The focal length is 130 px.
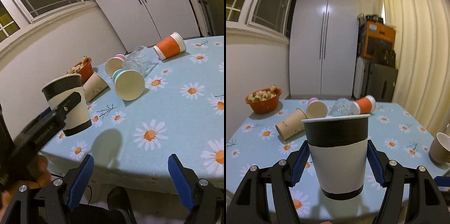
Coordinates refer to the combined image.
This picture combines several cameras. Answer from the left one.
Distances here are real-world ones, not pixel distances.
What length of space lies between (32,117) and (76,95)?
2.281ft

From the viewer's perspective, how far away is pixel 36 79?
75.6 cm

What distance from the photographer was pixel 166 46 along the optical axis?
1.105 feet

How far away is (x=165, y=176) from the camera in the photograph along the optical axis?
167 millimetres

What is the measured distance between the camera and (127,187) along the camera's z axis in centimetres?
39.6

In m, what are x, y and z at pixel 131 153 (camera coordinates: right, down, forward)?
(0.034, 0.074, 0.226)

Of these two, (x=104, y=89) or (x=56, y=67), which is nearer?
(x=104, y=89)

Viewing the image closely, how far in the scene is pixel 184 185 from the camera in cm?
6.7

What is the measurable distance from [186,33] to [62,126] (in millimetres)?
1692

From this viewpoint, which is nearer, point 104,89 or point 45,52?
point 104,89

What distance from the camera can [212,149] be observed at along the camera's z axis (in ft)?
0.47

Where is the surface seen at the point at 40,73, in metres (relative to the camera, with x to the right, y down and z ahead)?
(-0.500, -0.274, 0.781)

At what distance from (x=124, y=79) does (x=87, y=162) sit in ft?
0.75

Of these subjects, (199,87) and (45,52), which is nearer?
(199,87)

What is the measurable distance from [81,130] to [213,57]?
15.34 inches

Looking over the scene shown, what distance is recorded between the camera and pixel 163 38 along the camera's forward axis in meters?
1.36

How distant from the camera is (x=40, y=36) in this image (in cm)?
75.8
